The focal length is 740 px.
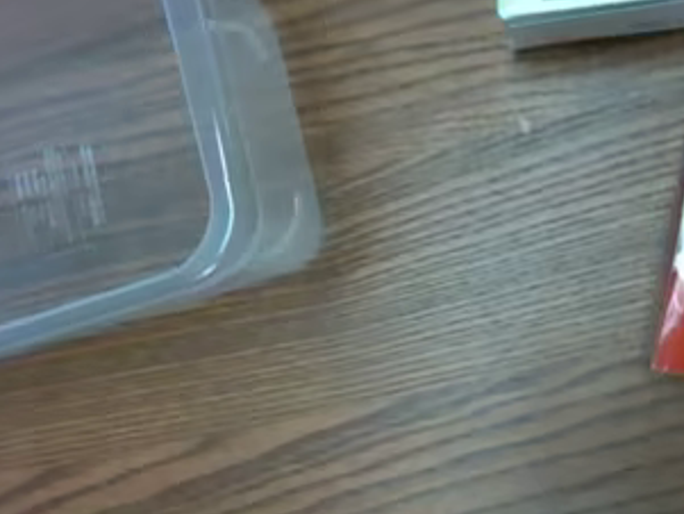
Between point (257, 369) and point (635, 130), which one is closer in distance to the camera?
point (635, 130)

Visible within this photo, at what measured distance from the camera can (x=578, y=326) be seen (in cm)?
26.4

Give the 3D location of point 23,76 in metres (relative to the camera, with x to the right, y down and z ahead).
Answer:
(-0.134, -0.077, 0.346)

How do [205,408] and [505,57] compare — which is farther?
[205,408]

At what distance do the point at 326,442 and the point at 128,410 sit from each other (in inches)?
3.43

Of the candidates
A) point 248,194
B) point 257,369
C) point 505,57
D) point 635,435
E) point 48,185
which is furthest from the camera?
point 48,185

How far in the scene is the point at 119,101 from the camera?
33.1cm

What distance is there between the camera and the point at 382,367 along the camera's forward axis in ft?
0.944

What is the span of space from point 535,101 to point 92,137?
0.187 m

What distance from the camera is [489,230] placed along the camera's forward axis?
0.908ft

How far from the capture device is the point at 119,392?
0.324 metres

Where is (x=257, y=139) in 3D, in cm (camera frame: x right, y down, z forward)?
(-2.7, -3.9, 25.8)

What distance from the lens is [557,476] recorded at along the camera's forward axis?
0.264 meters

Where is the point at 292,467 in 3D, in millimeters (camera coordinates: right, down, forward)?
(-19, 84, 298)

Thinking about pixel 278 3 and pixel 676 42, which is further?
pixel 278 3

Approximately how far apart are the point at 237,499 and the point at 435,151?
16.1 cm

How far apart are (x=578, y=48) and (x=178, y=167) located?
167mm

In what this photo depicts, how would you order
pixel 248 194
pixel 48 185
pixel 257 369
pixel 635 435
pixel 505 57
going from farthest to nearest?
pixel 48 185 → pixel 257 369 → pixel 505 57 → pixel 635 435 → pixel 248 194

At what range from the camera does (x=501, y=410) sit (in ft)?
0.892

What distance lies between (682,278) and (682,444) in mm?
67

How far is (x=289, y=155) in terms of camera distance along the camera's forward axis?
283 millimetres

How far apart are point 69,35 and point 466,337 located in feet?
0.700

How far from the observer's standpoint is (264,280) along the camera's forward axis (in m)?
0.305
